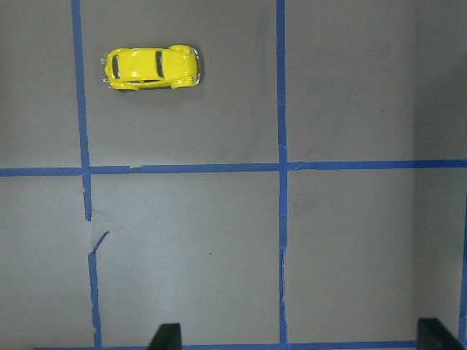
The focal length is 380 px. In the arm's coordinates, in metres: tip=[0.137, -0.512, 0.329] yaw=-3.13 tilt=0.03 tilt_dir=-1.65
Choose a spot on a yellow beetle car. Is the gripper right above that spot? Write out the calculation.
Yellow beetle car: at (158, 67)
Spot straight below the gripper: (278, 217)
Offset right in the image ~ -0.134 m
Offset up in the image ~ 0.180 m
Image right, in the arm's axes = (cos(yaw), sin(yaw)) = (cos(-3.13), sin(-3.13)) = (-1.000, -0.012)
Image up, in the arm's axes = (-sin(yaw), cos(yaw)) = (0.012, -1.000)
Move = offset right * image right + offset up * image up = -0.134 * (-1.000, -0.012) + 0.180 * (0.012, -1.000) = (0.136, -0.178) m
Goal = tip + move = (0.137, -0.512) + (0.136, -0.178) = (0.273, -0.690) m
Distance to move = sqrt(0.136**2 + (-0.178)**2) = 0.224 m
Lined up (within 0.02 m)? 0.224 >= 0.02, so no
